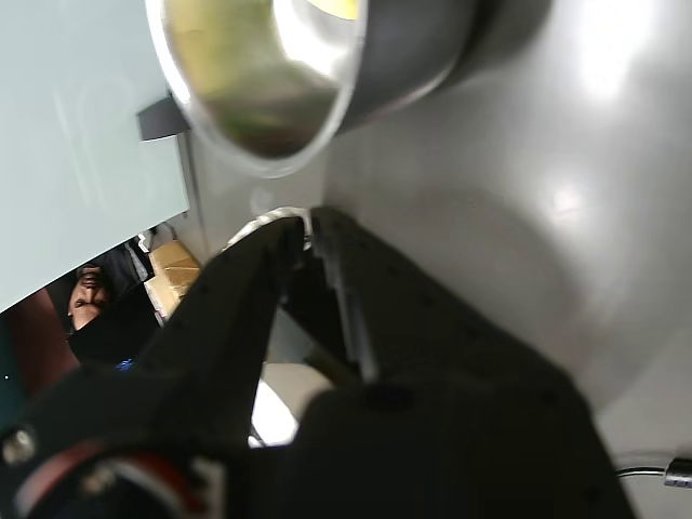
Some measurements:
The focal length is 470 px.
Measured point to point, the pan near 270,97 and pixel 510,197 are 7 inches apart.
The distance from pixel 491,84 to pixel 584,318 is 6 inches.
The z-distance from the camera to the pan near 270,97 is 12 inches.
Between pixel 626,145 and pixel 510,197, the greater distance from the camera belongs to pixel 510,197.
